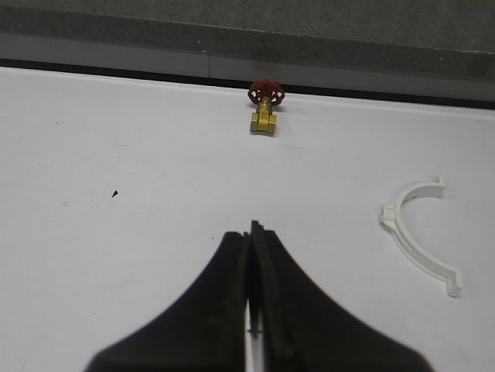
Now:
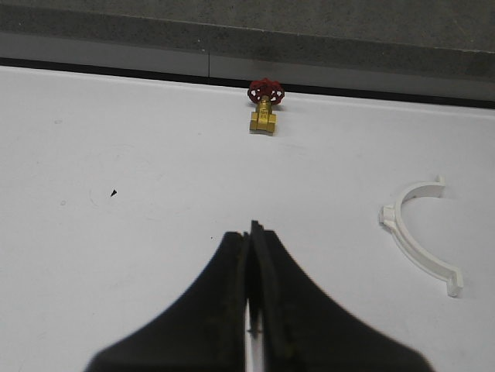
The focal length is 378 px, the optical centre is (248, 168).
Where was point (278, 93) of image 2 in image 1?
[279, 94]
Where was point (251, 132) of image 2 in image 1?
[252, 132]
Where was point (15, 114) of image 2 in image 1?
[16, 115]
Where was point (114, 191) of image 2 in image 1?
[116, 192]
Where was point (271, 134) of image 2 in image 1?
[272, 135]
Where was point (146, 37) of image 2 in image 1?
[147, 38]
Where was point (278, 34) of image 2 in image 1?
[278, 35]
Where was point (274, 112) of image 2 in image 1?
[274, 113]
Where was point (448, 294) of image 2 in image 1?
[448, 294]
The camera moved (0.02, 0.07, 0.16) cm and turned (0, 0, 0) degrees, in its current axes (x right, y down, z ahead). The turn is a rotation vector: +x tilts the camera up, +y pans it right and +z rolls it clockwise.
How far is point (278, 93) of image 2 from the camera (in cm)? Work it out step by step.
Same point in image 1: (279, 94)
Lens distortion: small
With the camera's turn undone = (279, 94) rotated by (0, 0, 0) degrees = (279, 94)
Parallax in x = 279 − 278 = 1 px, too small to triangulate
Depth by eye ≈ 57.7 cm
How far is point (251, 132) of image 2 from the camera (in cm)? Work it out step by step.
Same point in image 1: (252, 132)
Lens distortion: small
With the camera's turn undone = (252, 132) rotated by (0, 0, 0) degrees = (252, 132)
Parallax in x = 252 − 251 = 1 px, too small to triangulate
Depth by eye ≈ 51.4 cm
